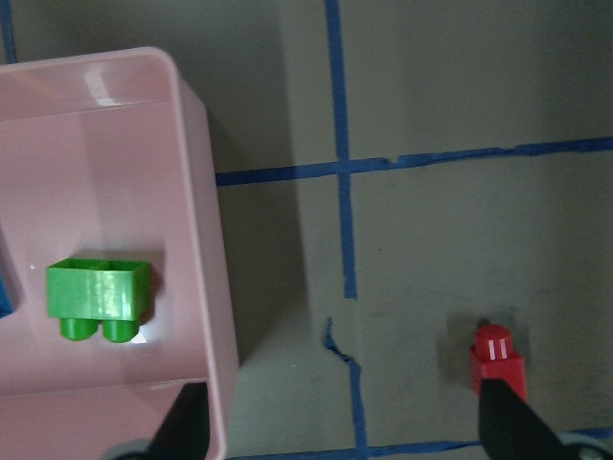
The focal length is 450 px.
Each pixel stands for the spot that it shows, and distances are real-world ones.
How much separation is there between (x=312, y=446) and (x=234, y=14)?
0.35 meters

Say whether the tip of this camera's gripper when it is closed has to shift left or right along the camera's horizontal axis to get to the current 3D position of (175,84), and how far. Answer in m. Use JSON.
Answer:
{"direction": "left", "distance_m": 0.084}

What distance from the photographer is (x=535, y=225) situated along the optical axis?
348 mm

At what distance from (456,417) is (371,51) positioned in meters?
0.30

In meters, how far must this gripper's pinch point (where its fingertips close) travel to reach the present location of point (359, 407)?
0.23

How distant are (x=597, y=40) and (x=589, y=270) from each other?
175 mm

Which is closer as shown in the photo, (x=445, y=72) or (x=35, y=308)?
(x=445, y=72)

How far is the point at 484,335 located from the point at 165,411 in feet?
0.82

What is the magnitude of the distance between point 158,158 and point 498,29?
271 millimetres

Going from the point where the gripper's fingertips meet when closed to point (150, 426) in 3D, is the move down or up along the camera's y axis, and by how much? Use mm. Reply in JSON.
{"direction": "down", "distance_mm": 78}

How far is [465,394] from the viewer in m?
0.37

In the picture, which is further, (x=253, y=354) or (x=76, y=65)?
(x=253, y=354)

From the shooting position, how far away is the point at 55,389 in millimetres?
367

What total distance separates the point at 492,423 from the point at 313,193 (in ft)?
0.77

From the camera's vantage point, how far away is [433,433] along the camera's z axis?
37.4cm

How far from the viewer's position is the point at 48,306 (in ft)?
1.07

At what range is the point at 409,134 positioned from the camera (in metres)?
0.34

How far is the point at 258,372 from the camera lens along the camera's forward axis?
14.47 inches

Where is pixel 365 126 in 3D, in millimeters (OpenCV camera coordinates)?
(43, -78, 338)

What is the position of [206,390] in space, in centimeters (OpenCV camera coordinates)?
(-3.3, 5.1, 14.2)

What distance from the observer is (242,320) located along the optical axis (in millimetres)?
361

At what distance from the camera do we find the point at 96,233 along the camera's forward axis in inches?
13.68

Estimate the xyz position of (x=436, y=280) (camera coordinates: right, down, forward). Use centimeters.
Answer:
(10.2, 4.0, 35.5)

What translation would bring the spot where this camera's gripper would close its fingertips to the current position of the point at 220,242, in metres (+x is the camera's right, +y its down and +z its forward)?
(-0.077, -0.048, 0.171)

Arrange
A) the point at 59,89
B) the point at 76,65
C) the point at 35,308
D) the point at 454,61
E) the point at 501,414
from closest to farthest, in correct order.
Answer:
1. the point at 501,414
2. the point at 76,65
3. the point at 59,89
4. the point at 454,61
5. the point at 35,308

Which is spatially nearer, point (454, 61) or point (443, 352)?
point (454, 61)

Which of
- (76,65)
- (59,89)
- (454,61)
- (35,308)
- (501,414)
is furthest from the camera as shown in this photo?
(35,308)
